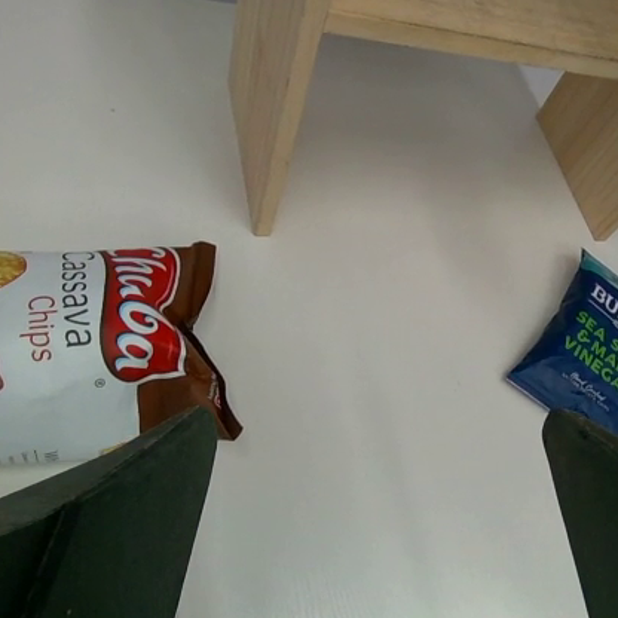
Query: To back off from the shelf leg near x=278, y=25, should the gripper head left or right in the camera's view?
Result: Right
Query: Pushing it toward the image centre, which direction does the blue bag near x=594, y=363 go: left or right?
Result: Left
